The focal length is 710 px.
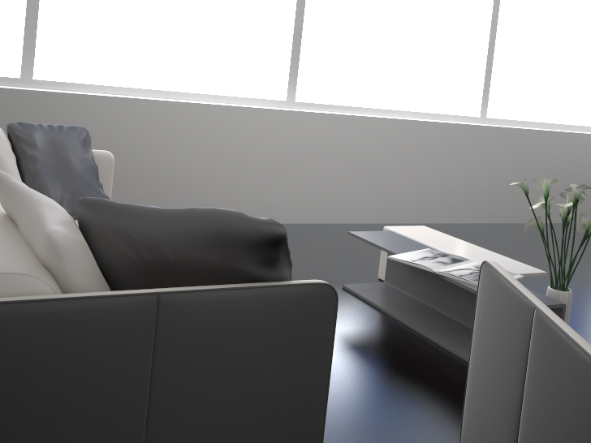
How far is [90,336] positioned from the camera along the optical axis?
1526 millimetres

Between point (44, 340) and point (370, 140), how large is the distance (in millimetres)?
4449

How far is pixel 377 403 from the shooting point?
2713mm

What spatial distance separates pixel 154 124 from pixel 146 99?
0.18 meters

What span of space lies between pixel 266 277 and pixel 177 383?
0.30 meters

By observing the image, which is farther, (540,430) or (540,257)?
(540,257)

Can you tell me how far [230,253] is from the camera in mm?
1700

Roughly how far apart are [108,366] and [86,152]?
2145 millimetres

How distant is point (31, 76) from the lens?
4.69 m

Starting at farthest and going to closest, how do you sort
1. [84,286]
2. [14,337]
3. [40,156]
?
[40,156] → [84,286] → [14,337]

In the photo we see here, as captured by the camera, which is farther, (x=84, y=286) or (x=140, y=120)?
(x=140, y=120)

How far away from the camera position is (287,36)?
5.50 meters

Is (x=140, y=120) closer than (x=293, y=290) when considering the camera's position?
No

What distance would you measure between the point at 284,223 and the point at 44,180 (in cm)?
257

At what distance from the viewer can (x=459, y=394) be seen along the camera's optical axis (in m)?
2.86

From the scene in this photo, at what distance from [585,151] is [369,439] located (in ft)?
17.0

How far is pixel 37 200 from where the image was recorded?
1756 mm

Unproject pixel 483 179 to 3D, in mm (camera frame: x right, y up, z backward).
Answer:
(1657, 367, -6298)

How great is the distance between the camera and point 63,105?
462cm

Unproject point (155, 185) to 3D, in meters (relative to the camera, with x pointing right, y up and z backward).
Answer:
(-0.98, 0.25, -5.02)

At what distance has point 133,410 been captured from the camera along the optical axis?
63.4 inches

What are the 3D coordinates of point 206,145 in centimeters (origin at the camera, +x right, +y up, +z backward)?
(-64, 54, -512)

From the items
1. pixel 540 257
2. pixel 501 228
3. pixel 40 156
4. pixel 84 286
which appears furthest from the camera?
pixel 501 228
